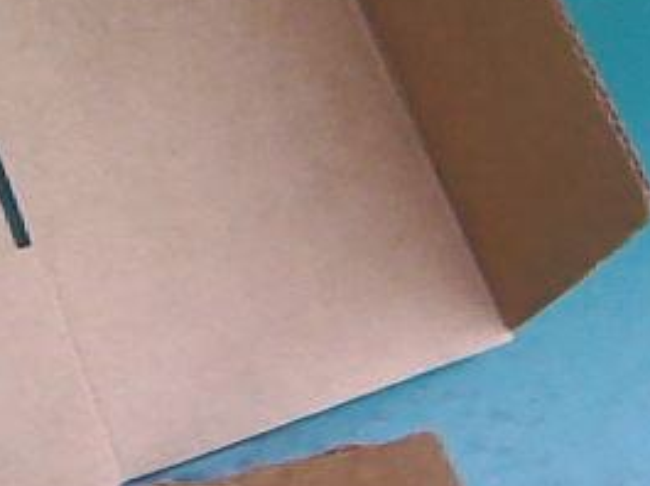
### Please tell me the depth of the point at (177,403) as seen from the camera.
It's 28.4 cm away.

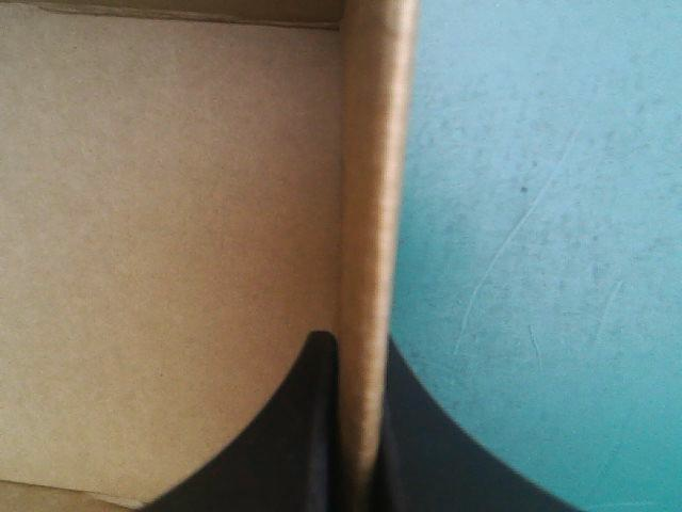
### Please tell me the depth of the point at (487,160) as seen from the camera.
It's 18.8 cm away.

